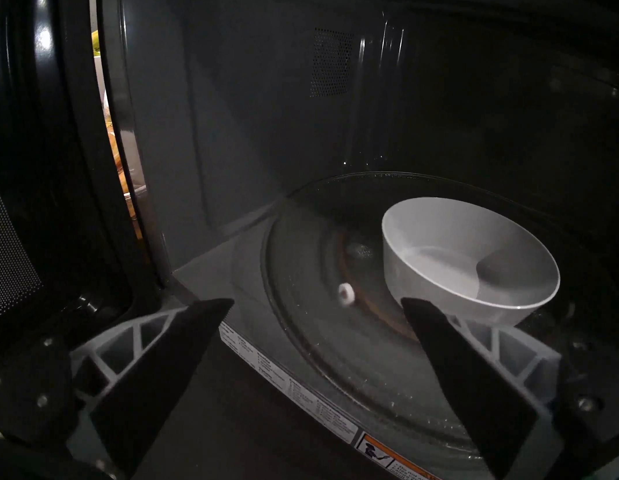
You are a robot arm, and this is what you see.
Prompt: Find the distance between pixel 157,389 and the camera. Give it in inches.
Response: about 2.8 inches

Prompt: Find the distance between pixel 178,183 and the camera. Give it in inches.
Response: about 7.7 inches

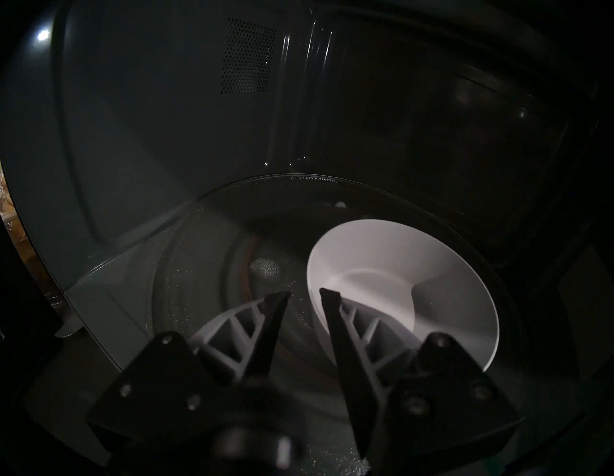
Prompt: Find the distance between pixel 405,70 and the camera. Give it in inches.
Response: about 9.9 inches

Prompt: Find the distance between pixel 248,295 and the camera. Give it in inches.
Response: about 6.6 inches

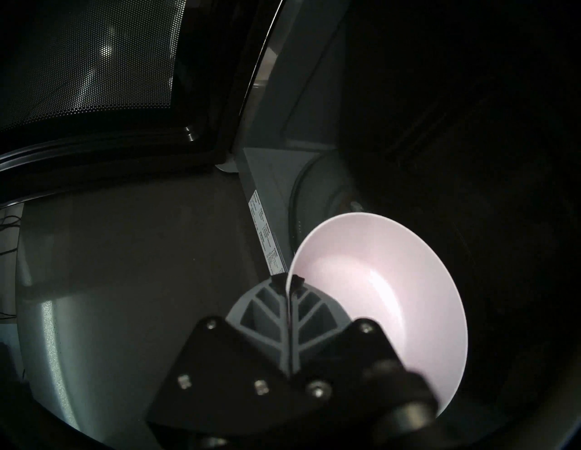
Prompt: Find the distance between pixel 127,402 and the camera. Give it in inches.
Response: about 5.1 inches

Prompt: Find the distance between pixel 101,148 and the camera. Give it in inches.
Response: about 6.6 inches

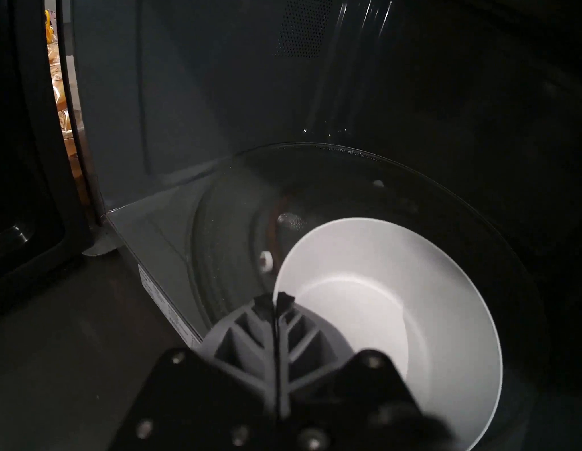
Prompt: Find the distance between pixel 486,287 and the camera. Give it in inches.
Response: about 9.6 inches

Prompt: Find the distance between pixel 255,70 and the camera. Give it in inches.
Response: about 9.7 inches

